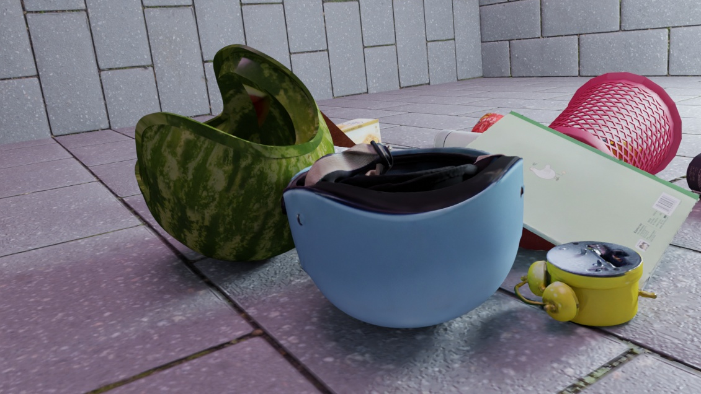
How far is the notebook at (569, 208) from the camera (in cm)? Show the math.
Edge pixels: (467, 147), (672, 241)
Real size: about 26.1 cm
Size in the image = sqrt((672 - 467)^2 + (241 - 147)^2) = 226 px
Focal length: about 570 px
Distance = focal length * real size / size in the image = 570 * 26.1 / 226 = 65.8 cm
